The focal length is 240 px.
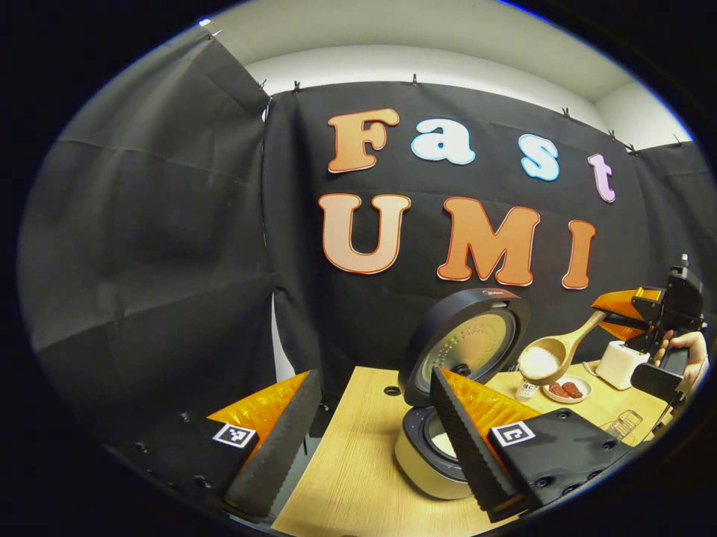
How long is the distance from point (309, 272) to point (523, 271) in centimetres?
83.4

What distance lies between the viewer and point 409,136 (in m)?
0.76

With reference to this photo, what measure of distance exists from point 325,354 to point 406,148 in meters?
1.05

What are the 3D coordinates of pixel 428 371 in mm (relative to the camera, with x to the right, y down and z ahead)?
(112, 190, 344)

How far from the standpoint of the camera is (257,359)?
2.688ft

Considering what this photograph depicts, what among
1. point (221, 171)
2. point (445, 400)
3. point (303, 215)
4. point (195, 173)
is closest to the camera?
point (445, 400)

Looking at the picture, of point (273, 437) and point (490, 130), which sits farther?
point (490, 130)

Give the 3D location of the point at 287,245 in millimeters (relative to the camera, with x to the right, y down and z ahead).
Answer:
(-287, -107, 927)

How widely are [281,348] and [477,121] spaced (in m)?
1.38

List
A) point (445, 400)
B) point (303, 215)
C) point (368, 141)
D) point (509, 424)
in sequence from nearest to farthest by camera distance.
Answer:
point (509, 424) → point (445, 400) → point (368, 141) → point (303, 215)

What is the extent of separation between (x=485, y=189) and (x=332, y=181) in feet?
1.85

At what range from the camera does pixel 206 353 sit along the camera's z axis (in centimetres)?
55.3

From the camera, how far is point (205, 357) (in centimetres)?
54.7

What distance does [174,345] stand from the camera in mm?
438

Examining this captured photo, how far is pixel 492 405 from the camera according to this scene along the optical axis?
0.281 ft

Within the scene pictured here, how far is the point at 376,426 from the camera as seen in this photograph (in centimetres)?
47.7

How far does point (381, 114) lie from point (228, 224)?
2.450 feet

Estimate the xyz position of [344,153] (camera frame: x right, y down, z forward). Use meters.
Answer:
(-0.057, -0.501, 0.816)

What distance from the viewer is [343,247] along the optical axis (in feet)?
2.85

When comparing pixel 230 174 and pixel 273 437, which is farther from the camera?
pixel 230 174

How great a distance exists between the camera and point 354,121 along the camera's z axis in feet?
2.60

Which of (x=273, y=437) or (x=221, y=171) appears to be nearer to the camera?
(x=273, y=437)

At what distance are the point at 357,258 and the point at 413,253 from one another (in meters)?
0.20
